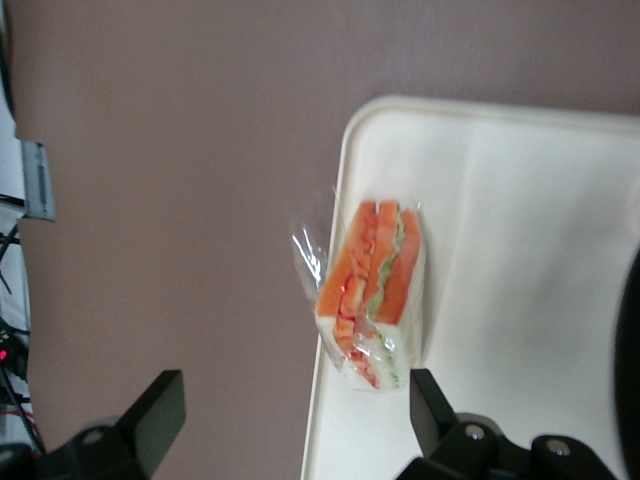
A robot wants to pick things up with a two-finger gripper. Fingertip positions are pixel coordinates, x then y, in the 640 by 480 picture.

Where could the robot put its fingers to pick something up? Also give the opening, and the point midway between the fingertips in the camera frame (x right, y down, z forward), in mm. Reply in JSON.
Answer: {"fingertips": [[312, 305], [427, 321]], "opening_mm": 71, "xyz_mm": [27, 44, 236]}

